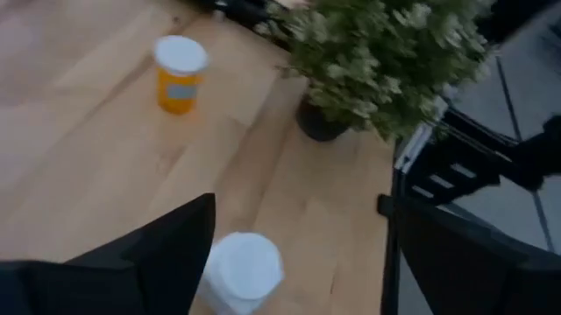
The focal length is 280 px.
Image-frame vertical shift to point the fingers at the white-capped pale bottle near (238, 271): down
the white-capped pale bottle near (238, 271) offset from the gripper tips along pointing direction: 0.039 m
TCP lateral offset to the white-capped pale bottle near (238, 271): 0.036 m left
